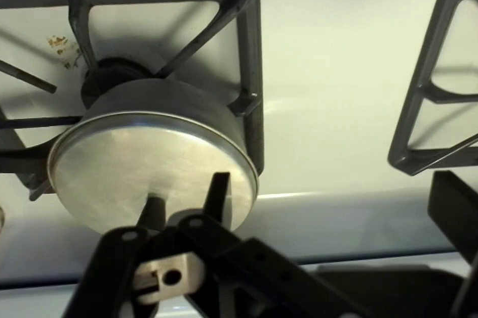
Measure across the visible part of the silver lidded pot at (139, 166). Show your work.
Physical size ≈ 14.6 cm
Edges: (48, 158), (246, 152)
Size in pixels = √((246 - 48)² + (158 - 152)²) = 198 px
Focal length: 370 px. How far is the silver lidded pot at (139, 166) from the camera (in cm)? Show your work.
Depth = focal length × physical size / size in pixels = 370 × 14.6 / 198 = 27.3 cm
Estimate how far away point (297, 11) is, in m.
0.296
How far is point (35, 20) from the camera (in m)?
0.316
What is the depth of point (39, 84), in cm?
29.8
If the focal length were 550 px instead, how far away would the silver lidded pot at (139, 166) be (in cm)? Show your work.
Depth = focal length × physical size / size in pixels = 550 × 14.6 / 198 = 40.6 cm
